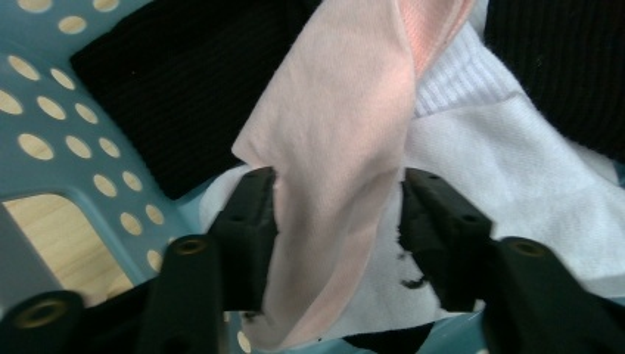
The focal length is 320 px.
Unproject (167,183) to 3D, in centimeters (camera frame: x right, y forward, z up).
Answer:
(-6.0, 13.1, -0.3)

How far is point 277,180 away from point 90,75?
91 mm

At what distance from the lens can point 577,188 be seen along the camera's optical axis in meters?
0.105

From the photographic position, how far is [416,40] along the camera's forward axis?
0.090 metres

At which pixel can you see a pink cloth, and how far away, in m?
[347, 124], 0.092 m

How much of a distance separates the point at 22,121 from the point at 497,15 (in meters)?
0.154

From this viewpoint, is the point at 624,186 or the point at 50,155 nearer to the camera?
the point at 50,155

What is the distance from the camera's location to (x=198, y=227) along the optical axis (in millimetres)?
137

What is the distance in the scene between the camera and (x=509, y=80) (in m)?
0.102

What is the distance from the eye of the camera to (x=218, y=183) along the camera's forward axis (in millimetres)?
131

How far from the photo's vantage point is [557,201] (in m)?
0.108

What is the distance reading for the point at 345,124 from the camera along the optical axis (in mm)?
92

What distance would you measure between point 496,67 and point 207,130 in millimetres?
109

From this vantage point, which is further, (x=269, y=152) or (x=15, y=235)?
(x=269, y=152)

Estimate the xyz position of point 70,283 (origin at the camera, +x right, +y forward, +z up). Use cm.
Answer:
(-11.1, 14.5, -4.9)

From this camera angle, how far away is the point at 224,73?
0.131 m

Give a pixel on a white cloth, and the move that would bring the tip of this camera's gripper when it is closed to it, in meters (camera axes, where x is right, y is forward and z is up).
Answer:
(518, 177), offset (0.059, -0.007, 0.007)

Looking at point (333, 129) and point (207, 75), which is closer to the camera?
point (333, 129)
